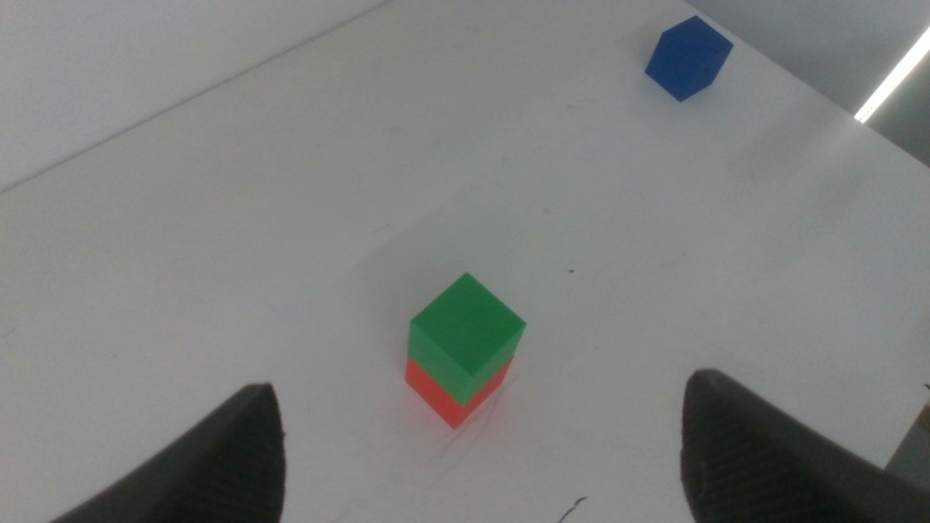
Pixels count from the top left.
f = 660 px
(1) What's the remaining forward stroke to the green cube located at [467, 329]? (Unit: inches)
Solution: 9.2
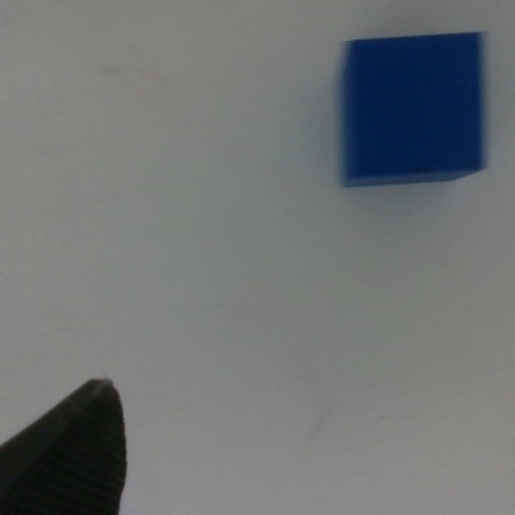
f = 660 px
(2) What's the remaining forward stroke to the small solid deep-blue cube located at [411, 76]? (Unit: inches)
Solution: 5.9
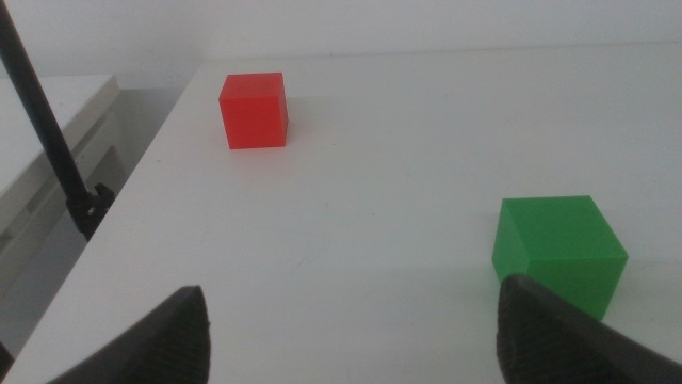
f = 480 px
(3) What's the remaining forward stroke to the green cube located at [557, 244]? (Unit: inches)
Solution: 4.7
